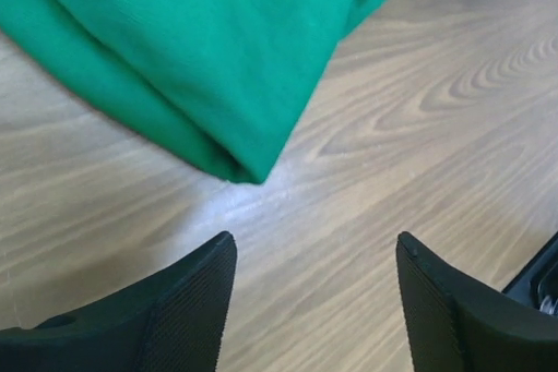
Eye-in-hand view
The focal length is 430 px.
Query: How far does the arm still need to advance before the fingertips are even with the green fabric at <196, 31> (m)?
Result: 0.058m
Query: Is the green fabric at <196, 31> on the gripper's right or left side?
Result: left
